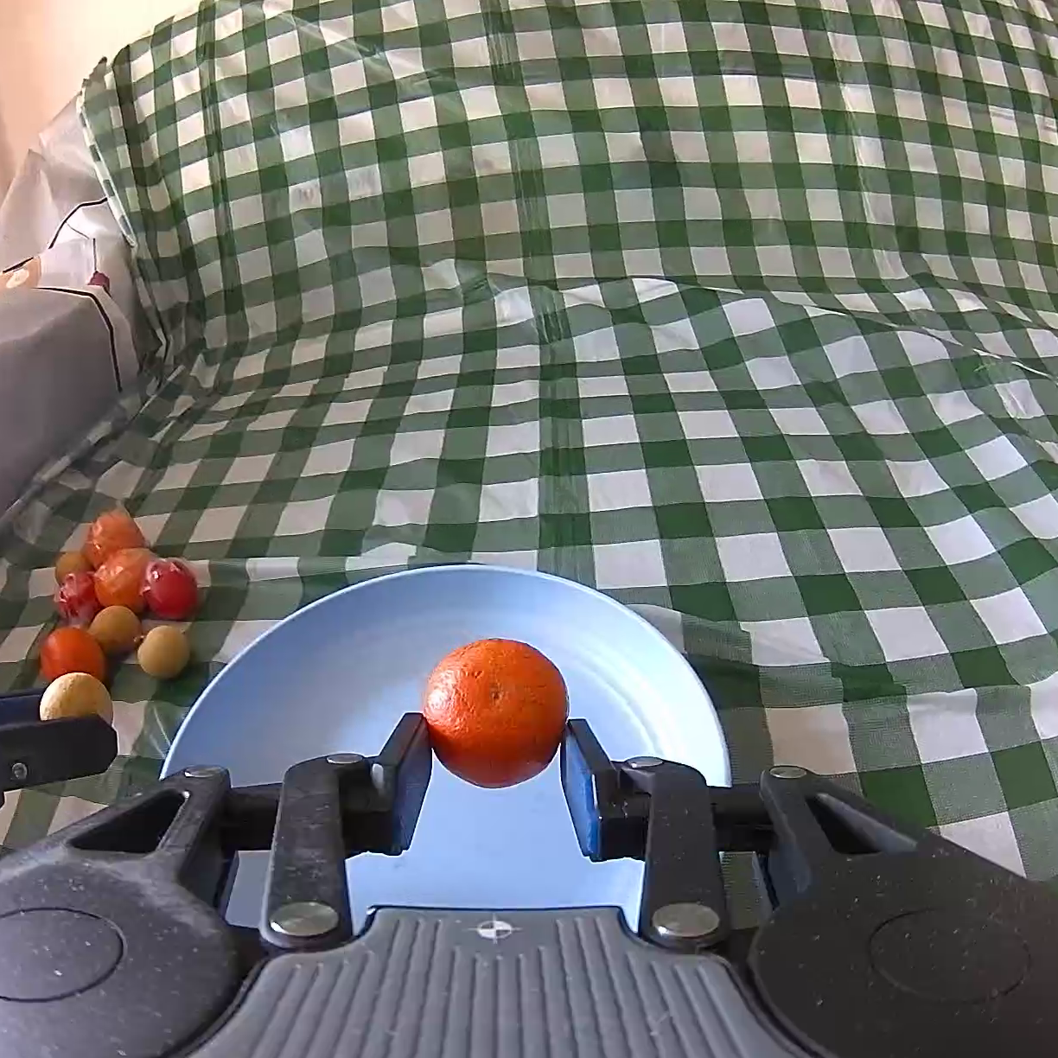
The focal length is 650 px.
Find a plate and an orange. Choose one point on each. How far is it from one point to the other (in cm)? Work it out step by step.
Plate: pixel (332, 677), depth ≈ 27.0 cm
Orange: pixel (495, 700), depth ≈ 12.8 cm
Gap across the image ≈ 7.2 cm
Depth gap = 27.0 − 12.8 = 14.2 cm
Total distance = √(gap across the image² + depth gap²) = √(7.2² + 14.2²) = 15.9 cm
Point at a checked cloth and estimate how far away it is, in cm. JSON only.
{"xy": [788, 329], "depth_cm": 42.3}
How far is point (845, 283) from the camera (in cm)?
48.9
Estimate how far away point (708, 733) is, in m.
0.205
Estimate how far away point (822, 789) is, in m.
0.082
